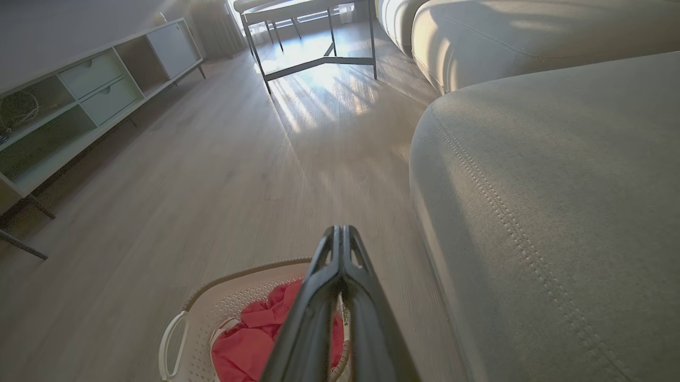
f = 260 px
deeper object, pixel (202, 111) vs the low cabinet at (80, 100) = pixel (202, 111)
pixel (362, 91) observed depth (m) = 1.50
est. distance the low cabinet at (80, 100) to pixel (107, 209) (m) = 0.71
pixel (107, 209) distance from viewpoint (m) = 1.09
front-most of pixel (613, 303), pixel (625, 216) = pixel (613, 303)
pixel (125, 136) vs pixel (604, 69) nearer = pixel (604, 69)
